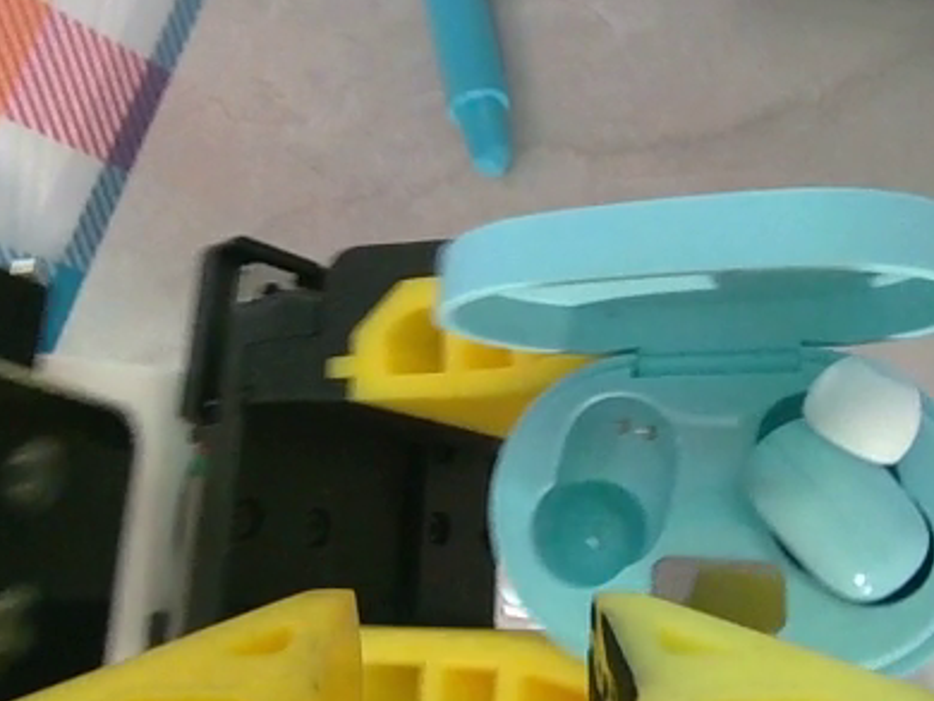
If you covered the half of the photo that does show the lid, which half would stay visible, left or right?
Left.

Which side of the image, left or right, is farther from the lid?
Left.

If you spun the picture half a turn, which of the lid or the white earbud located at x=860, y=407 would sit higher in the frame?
The white earbud.

